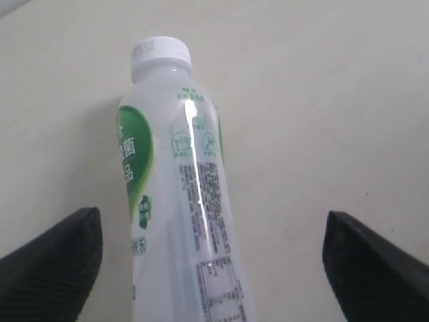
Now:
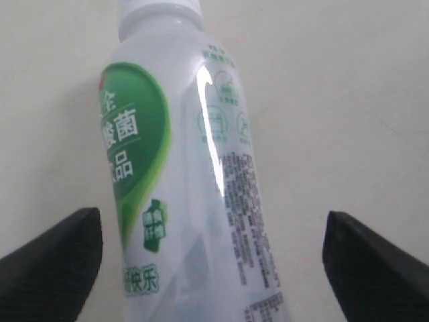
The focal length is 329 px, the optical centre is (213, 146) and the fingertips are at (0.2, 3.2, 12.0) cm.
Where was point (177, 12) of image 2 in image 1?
[174, 63]
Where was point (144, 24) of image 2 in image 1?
[150, 71]
